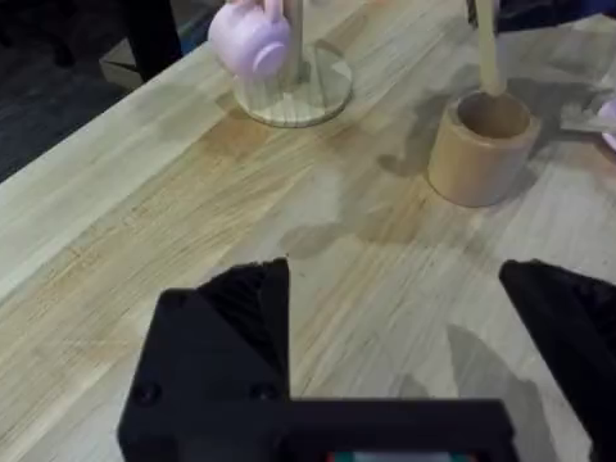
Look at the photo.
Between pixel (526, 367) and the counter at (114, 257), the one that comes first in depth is pixel (526, 367).
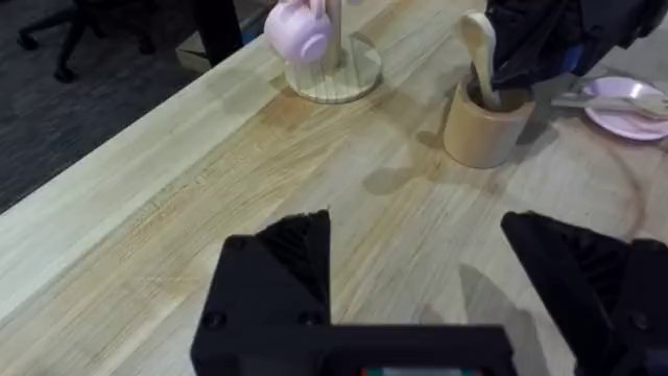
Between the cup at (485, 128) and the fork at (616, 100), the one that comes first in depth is the cup.
